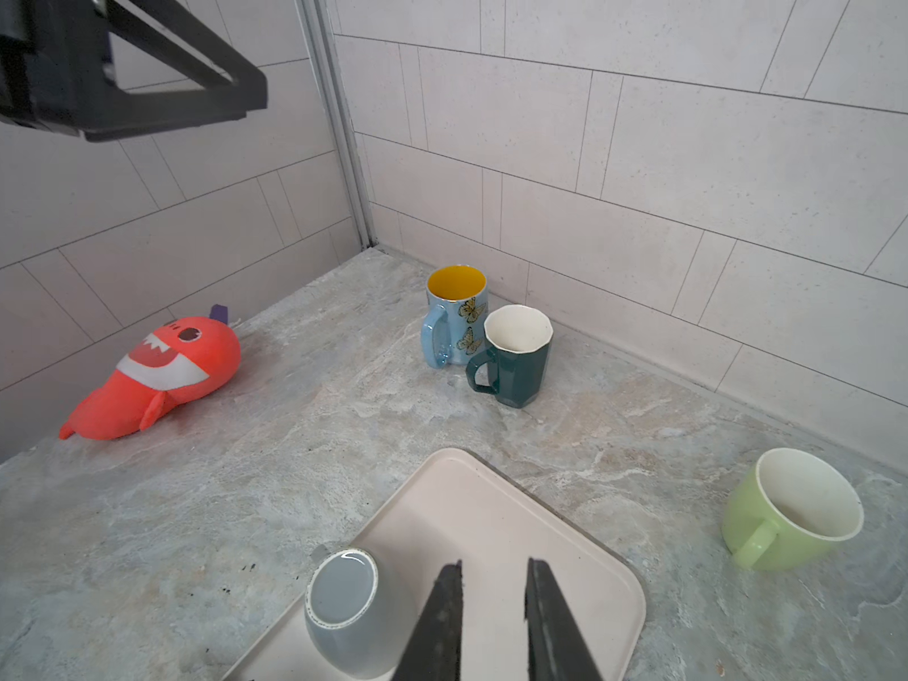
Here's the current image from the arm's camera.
Which object lies further away from the lens, the blue butterfly mug at (454,336) or the light green mug at (810,509)?
=> the blue butterfly mug
Measure the dark green mug at (518,330) for me, longest side.
=> 118 millimetres
how far away is the dark green mug at (518,330) from the camera in this shot
=> 501 millimetres
how far is it the dark green mug at (518,330) to the blue butterfly mug at (454,336)
=> 95 millimetres
